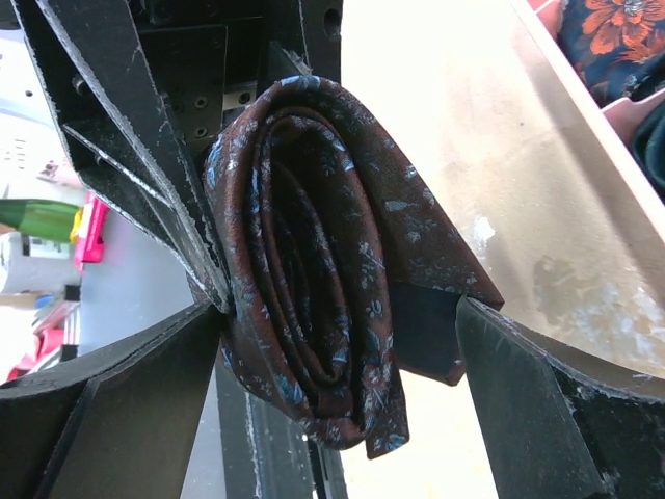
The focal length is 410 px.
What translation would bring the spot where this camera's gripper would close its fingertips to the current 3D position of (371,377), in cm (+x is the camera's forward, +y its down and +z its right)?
(-2.6, 1.9, 1.1)

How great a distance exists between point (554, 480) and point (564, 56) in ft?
0.566

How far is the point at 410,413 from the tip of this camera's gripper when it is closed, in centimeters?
15.5

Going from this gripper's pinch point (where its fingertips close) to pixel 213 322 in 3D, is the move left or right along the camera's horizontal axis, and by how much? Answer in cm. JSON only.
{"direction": "left", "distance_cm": 4.2}

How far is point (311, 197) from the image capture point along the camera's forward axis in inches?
5.21

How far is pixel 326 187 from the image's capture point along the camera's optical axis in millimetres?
127

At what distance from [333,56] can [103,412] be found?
0.123 meters

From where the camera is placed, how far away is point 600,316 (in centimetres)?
21.0

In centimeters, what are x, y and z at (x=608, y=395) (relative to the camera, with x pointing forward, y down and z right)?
(7.0, 2.4, 4.7)

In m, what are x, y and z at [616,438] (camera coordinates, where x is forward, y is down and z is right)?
(0.063, 0.028, 0.043)

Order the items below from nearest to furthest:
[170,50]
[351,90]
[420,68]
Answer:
[170,50] < [420,68] < [351,90]

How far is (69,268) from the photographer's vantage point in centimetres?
70.6

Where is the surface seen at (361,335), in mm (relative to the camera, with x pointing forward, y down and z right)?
(128, 25, 6)

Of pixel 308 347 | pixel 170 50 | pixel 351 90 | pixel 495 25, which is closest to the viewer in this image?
pixel 308 347

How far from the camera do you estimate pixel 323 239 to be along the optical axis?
0.131 meters

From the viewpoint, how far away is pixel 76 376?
0.074 m

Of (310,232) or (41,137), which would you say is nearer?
(310,232)

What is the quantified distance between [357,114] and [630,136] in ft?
0.403

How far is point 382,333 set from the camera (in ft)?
0.404

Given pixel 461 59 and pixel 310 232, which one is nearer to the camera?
pixel 310 232

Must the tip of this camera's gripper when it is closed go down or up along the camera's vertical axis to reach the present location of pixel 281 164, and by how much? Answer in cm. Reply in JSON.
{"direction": "up", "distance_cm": 4.7}

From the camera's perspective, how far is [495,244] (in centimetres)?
25.3

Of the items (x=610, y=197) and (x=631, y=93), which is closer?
(x=631, y=93)

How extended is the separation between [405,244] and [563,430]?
7.1cm

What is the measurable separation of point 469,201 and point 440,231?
5.96 inches

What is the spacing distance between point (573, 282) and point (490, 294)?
10.9cm

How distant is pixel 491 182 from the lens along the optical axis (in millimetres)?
262
